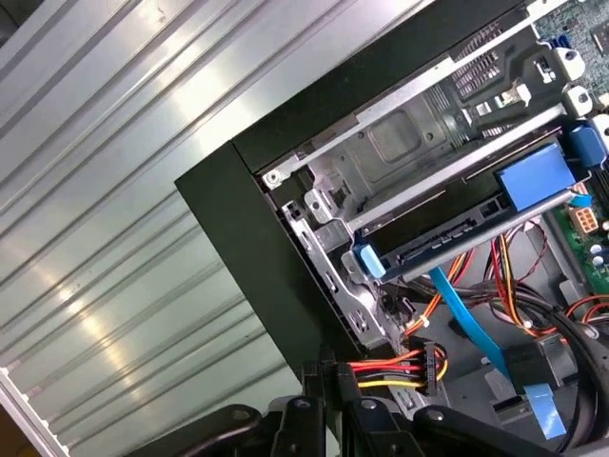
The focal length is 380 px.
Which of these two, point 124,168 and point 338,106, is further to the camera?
point 124,168

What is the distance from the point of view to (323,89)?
15.8 cm

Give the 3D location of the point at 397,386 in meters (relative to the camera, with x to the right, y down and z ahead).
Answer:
(0.043, 0.070, 0.172)

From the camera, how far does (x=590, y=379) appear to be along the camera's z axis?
0.244 m

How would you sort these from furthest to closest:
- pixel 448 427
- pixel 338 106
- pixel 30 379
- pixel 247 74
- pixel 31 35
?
pixel 30 379
pixel 31 35
pixel 247 74
pixel 338 106
pixel 448 427

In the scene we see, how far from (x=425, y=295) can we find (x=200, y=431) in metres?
0.206

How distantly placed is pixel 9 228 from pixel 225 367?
0.933 ft

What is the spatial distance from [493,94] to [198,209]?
0.188m

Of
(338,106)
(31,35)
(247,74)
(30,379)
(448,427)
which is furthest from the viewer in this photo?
(30,379)

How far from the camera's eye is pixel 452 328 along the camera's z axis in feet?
1.123

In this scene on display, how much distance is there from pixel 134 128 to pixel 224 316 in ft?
0.678

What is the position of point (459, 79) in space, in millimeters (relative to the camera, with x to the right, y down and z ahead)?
(114, -113, 275)

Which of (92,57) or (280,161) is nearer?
(280,161)

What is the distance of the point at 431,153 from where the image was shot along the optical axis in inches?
12.49

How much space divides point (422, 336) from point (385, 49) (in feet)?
0.898

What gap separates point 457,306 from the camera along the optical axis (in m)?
0.223

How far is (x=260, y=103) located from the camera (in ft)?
1.112

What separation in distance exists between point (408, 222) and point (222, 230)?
0.090 metres

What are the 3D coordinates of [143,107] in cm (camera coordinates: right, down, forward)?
(-15.5, -12.1, 35.9)

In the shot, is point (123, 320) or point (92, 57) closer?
point (92, 57)

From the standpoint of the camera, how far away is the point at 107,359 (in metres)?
0.421

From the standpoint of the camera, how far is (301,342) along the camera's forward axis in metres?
0.183

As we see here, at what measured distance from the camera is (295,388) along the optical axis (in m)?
0.388
